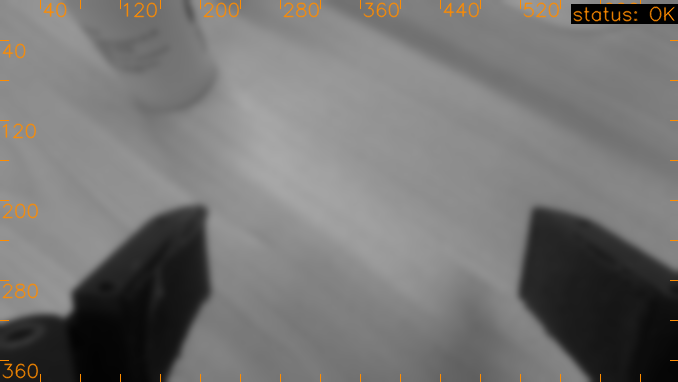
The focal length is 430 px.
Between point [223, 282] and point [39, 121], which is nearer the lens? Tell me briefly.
Looking at point [39, 121] and point [223, 282], the camera sits closer to point [223, 282].
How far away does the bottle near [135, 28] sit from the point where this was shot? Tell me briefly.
The z-distance from the camera to the bottle near [135, 28] is 11.2 cm.
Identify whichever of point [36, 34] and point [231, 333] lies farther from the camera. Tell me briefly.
When point [36, 34] and point [231, 333] are compared by camera distance, the farther is point [36, 34].
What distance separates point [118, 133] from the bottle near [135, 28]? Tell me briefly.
Measured in 3D, the distance from point [118, 133] to the bottle near [135, 28] is 4.3 cm.
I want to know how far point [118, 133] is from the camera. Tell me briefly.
From the viewpoint of this photo, point [118, 133] is 14.2 cm away.
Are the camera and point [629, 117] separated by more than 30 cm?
Nope
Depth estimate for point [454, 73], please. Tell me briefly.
The distance from the camera to point [454, 73] is 14.9 cm.
